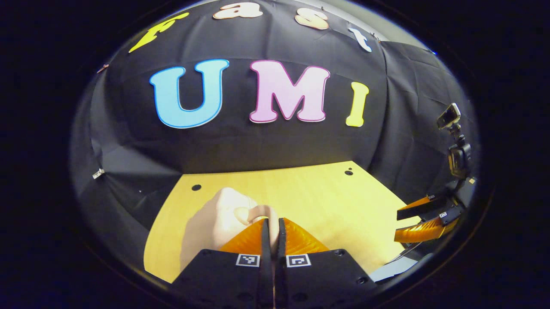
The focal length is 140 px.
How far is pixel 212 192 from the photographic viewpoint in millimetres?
592

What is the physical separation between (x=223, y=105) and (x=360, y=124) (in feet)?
2.391

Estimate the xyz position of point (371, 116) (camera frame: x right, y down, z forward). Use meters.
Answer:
(0.581, -0.286, 0.687)

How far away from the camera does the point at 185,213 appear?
440 mm

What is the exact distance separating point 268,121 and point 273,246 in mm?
551

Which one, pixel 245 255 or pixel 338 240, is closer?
pixel 245 255

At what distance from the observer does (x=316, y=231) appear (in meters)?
0.422

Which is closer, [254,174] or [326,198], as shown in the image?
[326,198]

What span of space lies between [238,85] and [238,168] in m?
0.448

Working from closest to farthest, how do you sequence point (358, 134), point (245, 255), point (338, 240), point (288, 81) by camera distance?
point (245, 255), point (338, 240), point (288, 81), point (358, 134)

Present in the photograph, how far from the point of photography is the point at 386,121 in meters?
0.724

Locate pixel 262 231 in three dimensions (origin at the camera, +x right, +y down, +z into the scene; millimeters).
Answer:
(-13, 73, 105)

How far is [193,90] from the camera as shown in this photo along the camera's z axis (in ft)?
1.358

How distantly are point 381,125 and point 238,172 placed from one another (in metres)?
0.994

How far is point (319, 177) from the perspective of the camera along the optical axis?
75.8cm

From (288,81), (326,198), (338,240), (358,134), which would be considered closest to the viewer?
(338,240)

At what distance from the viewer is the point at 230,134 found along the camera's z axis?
56.9 cm

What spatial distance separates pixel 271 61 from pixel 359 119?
58.7cm

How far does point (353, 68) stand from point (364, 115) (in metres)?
0.323

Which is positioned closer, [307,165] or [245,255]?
[245,255]

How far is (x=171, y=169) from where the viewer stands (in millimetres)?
599

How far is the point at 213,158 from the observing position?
2.041ft

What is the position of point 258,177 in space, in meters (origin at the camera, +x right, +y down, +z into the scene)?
(-0.108, 0.122, 0.739)
